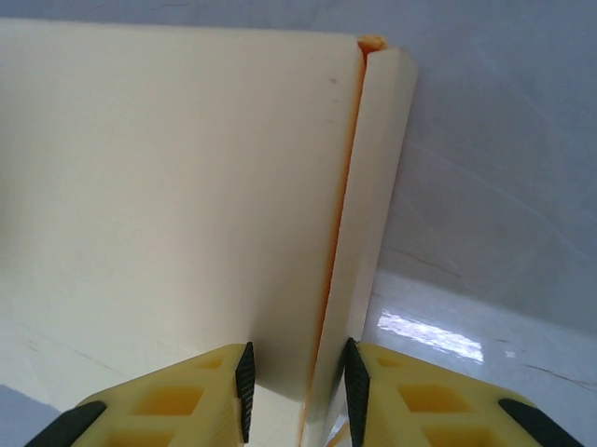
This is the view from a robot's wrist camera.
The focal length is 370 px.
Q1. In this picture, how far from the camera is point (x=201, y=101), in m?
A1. 0.086 meters, roughly.

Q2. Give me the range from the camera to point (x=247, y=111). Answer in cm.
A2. The camera is 8.2 centimeters from point (x=247, y=111).

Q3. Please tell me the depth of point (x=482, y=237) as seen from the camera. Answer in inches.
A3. It's about 4.0 inches away.

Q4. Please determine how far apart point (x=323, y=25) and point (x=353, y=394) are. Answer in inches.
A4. Somewhere around 3.9 inches.

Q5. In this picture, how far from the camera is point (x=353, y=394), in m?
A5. About 0.082 meters.

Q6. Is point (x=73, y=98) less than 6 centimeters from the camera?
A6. no

